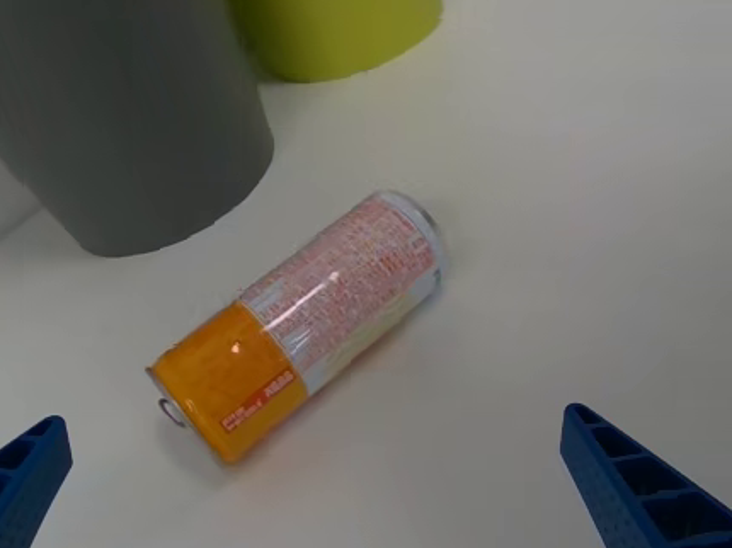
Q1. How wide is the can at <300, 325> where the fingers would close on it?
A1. 51 millimetres.

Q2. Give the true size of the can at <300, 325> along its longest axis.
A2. 134 millimetres.

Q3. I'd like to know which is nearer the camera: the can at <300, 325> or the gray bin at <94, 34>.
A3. The can.

